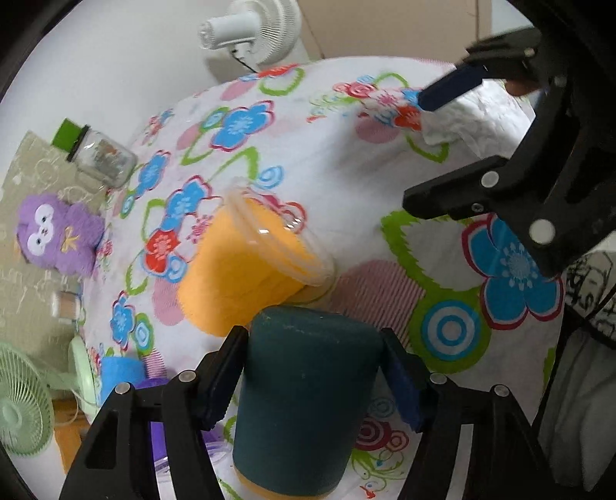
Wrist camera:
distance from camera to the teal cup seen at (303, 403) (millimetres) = 84
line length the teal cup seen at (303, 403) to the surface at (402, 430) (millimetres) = 85
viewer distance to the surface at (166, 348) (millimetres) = 195
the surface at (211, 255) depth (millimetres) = 114
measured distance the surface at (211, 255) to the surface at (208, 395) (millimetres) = 70
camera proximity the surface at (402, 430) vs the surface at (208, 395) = surface at (208, 395)
